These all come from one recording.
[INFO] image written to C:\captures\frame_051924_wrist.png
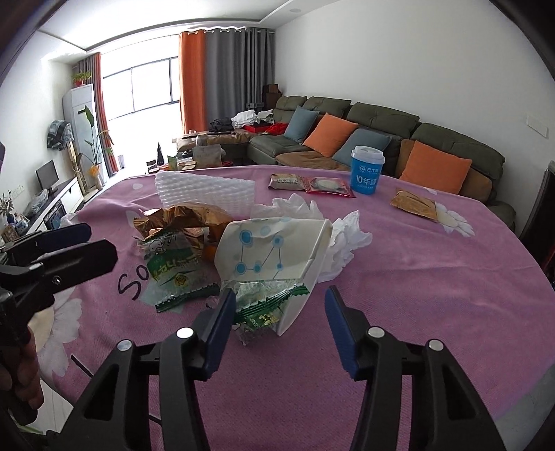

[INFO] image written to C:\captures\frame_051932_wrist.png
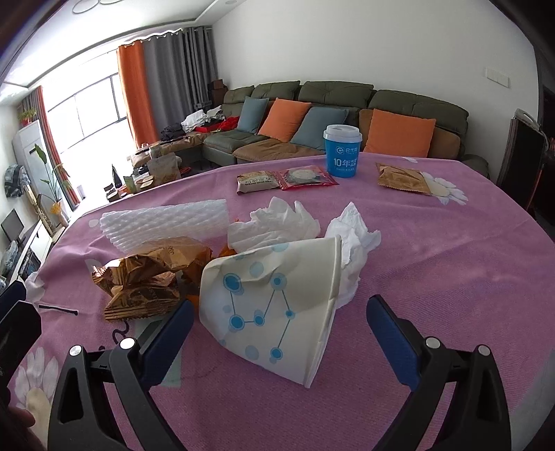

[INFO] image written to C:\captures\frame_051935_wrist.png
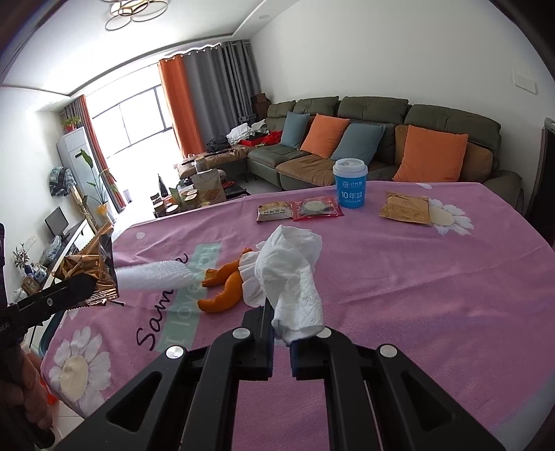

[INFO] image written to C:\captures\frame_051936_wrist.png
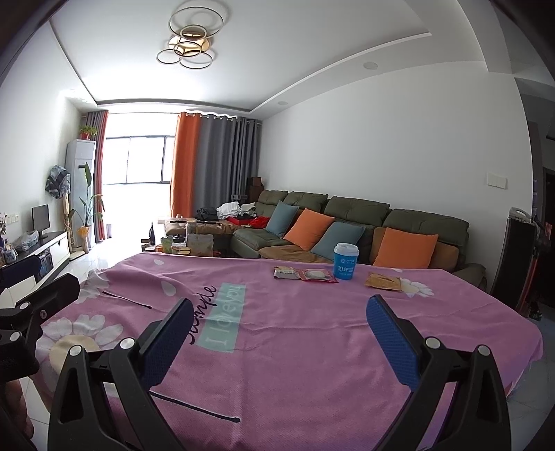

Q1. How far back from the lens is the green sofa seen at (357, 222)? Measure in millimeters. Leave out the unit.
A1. 1793

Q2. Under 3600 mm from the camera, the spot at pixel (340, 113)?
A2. yes

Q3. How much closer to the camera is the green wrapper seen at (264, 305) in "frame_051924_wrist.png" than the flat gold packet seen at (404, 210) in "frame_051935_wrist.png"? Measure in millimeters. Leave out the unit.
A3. 178

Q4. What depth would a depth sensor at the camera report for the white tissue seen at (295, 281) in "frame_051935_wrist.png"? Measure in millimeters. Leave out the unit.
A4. 90

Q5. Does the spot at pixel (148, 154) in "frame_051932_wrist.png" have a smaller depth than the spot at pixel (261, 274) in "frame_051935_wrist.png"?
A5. no

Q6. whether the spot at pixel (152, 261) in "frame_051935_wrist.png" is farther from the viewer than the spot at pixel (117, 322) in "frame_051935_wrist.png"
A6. yes

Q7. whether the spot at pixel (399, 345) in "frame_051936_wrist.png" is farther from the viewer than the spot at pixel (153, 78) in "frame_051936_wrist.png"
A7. no

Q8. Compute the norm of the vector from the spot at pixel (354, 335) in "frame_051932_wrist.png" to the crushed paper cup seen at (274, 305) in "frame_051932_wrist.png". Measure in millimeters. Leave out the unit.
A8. 65

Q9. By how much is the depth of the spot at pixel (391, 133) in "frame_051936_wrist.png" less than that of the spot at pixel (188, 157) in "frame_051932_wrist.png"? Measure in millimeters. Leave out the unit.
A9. 420

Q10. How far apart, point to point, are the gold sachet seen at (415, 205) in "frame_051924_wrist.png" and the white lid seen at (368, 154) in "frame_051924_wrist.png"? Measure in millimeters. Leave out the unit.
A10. 116

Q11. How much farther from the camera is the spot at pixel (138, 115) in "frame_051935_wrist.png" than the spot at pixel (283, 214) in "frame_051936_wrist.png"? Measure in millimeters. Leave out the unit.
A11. 771

